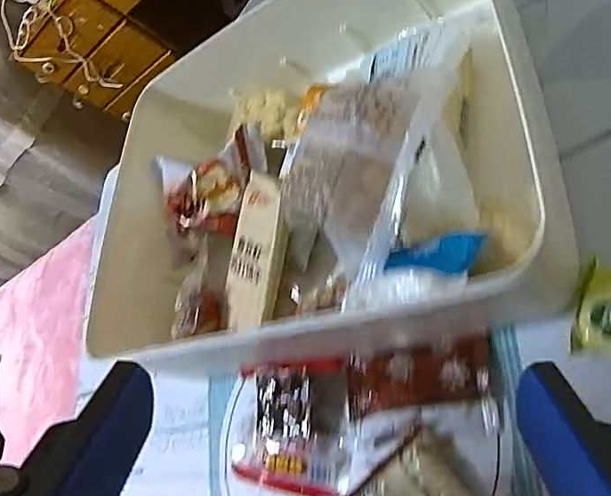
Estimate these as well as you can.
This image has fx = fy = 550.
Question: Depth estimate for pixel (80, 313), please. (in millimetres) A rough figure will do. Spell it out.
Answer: Eight hundred thirty-six millimetres.

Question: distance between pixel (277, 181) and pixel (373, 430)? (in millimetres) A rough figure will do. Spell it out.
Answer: One hundred sixty-six millimetres.

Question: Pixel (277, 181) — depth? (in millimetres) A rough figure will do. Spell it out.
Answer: Three hundred forty-seven millimetres.

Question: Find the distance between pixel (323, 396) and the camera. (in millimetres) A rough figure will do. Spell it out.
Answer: Three hundred six millimetres.

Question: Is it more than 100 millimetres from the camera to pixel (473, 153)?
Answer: Yes.

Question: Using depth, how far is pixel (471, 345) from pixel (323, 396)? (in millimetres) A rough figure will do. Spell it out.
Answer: Ninety-two millimetres.

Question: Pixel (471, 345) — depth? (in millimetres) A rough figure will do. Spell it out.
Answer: Two hundred sixty-five millimetres.

